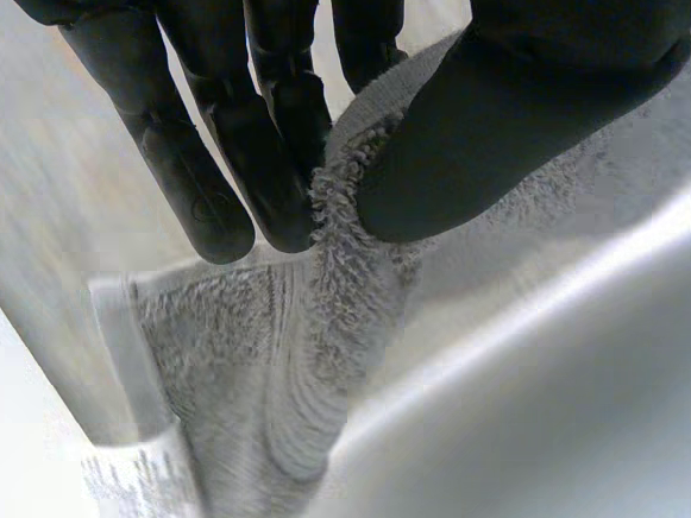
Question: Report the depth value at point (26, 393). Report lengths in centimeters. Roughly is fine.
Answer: 54 centimeters

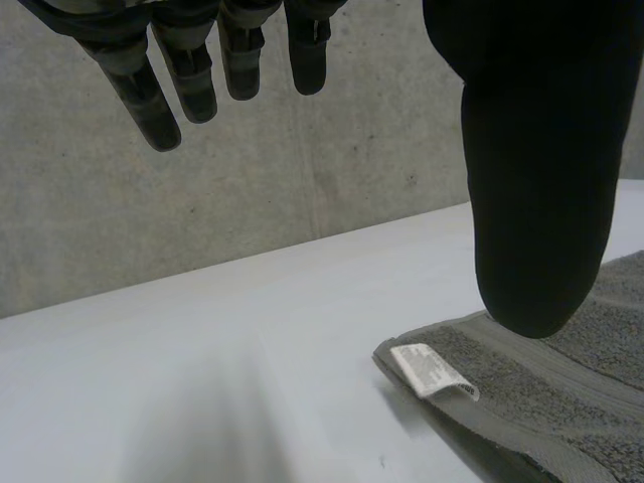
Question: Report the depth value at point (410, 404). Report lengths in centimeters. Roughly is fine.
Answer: 31 centimeters

